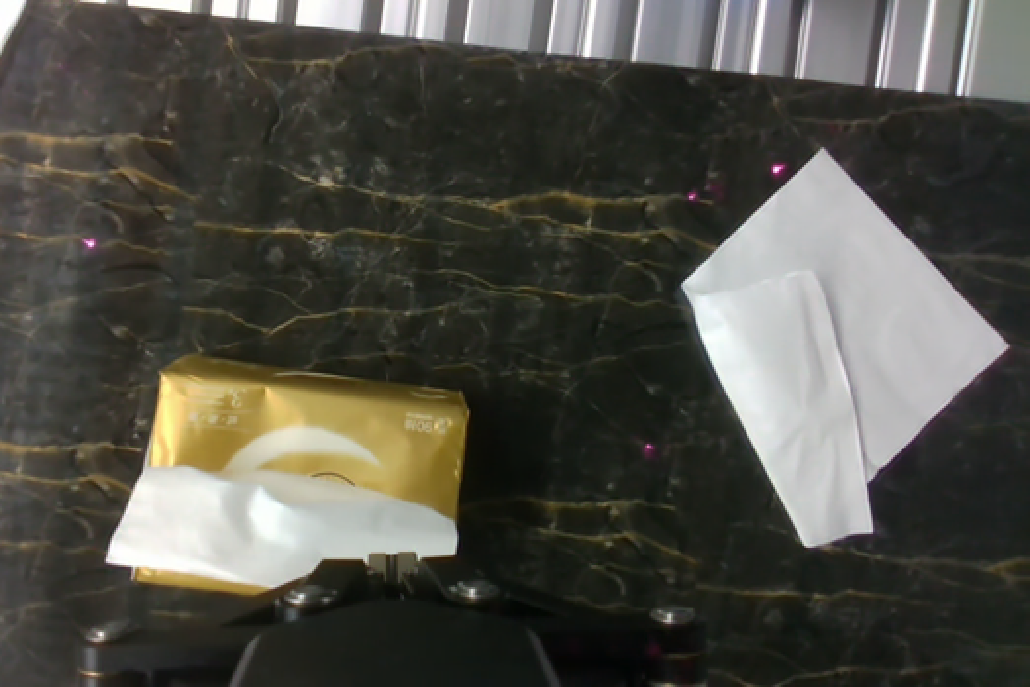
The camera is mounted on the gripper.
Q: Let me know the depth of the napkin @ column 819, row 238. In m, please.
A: approximately 0.423 m
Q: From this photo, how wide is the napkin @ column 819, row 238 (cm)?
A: approximately 13.0 cm
